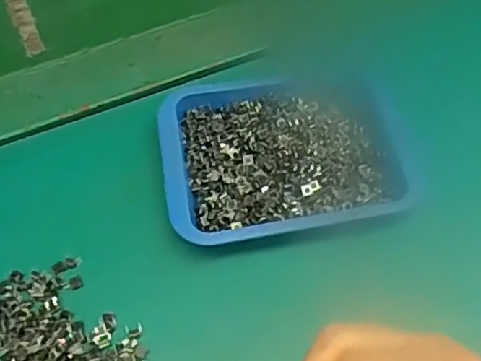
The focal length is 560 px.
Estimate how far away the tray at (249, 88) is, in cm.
37.0
